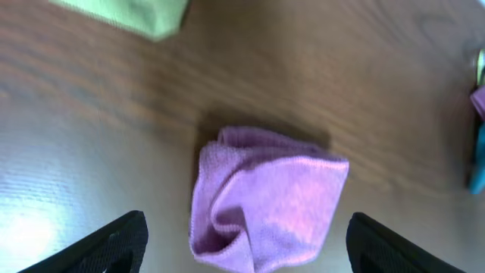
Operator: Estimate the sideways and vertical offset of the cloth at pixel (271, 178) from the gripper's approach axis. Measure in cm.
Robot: Right by 2.4 centimetres; down by 5.4 centimetres.
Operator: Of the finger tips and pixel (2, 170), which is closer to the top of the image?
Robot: Pixel (2, 170).
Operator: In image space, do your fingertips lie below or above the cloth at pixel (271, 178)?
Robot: Below.
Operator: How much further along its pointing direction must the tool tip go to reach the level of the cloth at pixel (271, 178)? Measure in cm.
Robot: ~10.5 centimetres.
